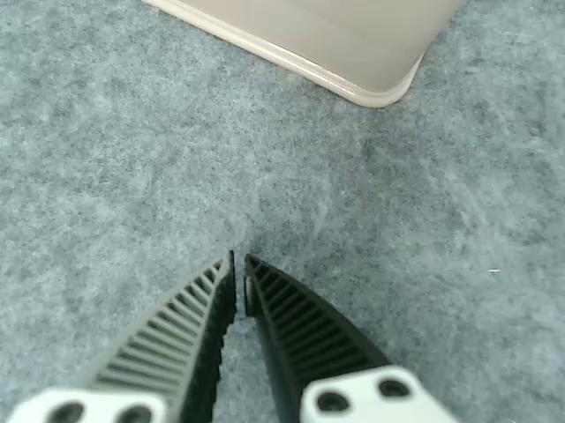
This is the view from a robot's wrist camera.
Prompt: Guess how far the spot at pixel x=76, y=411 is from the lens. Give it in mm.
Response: About 72 millimetres.

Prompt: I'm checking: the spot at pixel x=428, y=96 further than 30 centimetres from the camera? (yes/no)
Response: No.

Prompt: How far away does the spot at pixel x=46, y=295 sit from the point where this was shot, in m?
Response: About 0.151 metres.

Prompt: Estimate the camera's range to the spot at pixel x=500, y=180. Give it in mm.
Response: About 168 millimetres.

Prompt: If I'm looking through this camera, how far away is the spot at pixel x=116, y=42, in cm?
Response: About 16.7 centimetres.

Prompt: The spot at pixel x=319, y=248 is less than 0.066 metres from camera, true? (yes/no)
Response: No.

